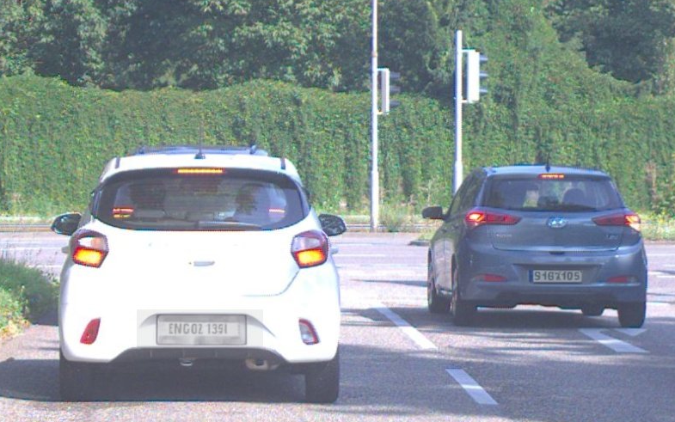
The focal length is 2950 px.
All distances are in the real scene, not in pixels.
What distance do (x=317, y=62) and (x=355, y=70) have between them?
3.23 feet

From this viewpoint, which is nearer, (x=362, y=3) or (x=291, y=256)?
(x=291, y=256)

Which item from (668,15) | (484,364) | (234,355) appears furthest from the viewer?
(668,15)

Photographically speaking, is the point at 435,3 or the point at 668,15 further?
the point at 668,15

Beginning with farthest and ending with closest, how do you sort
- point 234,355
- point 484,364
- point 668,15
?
1. point 668,15
2. point 484,364
3. point 234,355

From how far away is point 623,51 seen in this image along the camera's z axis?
256 ft

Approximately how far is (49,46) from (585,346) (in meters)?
53.2

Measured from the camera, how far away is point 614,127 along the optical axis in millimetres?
70716

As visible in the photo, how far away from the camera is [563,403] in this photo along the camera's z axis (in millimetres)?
17970

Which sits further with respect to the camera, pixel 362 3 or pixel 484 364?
pixel 362 3

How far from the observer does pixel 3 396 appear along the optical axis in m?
18.0

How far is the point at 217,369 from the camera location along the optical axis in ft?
57.7

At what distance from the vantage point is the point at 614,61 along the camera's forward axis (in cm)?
7294

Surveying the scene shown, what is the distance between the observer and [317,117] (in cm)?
6938

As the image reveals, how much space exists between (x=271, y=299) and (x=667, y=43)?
62181 millimetres

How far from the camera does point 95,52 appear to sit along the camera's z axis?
76032 mm

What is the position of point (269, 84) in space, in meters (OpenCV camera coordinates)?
(-1.62, -2.98, 69.94)

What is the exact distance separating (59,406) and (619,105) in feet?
178

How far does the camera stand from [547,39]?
70643 millimetres

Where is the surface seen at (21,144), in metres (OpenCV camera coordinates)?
(-7.33, -1.53, 68.38)

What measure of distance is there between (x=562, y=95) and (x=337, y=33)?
576 cm

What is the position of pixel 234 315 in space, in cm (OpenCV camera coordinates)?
(-60, 61, 1709)

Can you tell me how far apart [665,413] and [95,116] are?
52012 mm
